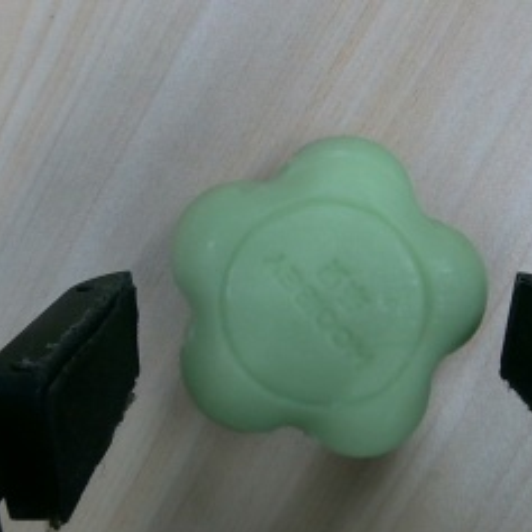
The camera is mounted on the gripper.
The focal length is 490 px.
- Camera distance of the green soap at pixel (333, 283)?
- About 91 millimeters.
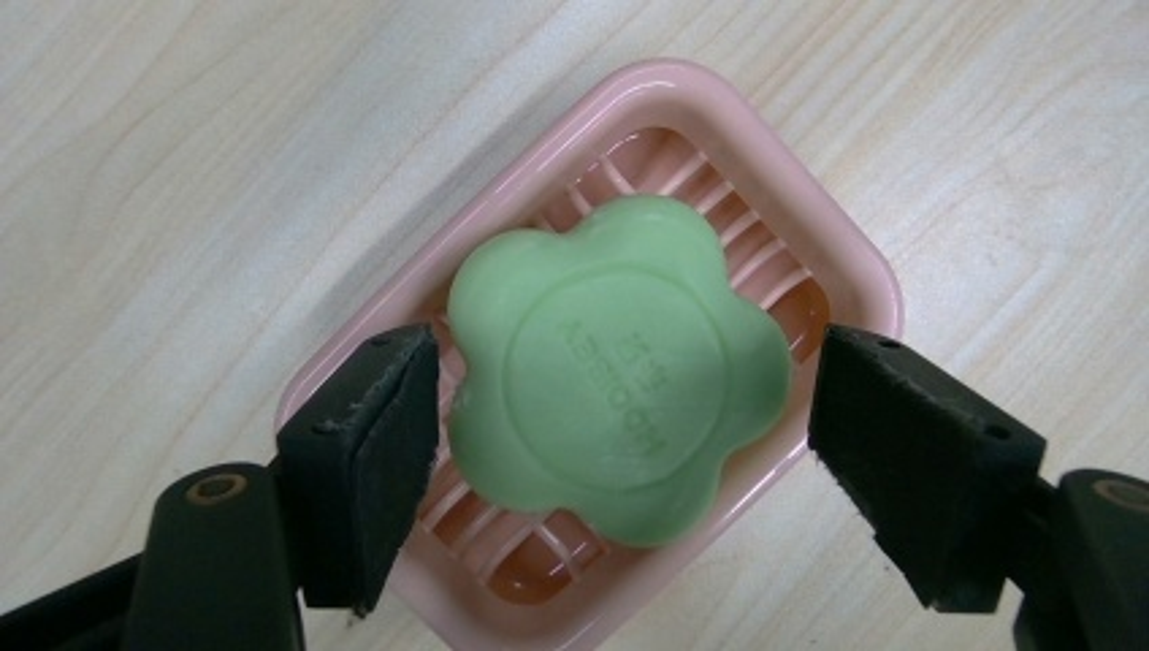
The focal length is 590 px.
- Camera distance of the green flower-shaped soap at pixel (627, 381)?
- About 101 millimeters.
